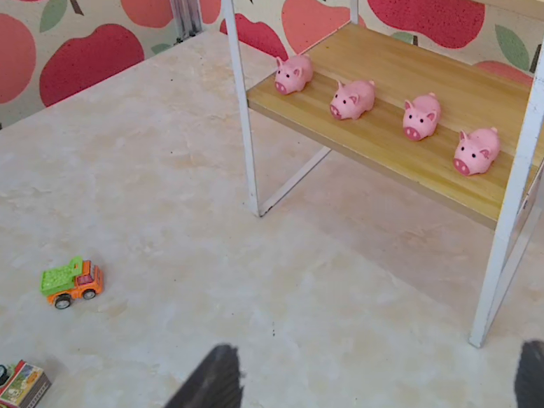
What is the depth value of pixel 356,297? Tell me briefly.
Pixel 356,297 has a depth from the camera of 51.7 centimeters.
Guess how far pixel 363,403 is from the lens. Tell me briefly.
Looking through the camera, pixel 363,403 is about 45.1 centimeters away.
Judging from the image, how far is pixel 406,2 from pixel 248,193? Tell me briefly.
The estimated distance from pixel 248,193 to pixel 406,2 is 32.8 centimeters.
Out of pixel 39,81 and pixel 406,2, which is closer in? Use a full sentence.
In this photo, of pixel 39,81 and pixel 406,2, the one closer to the camera is pixel 406,2.
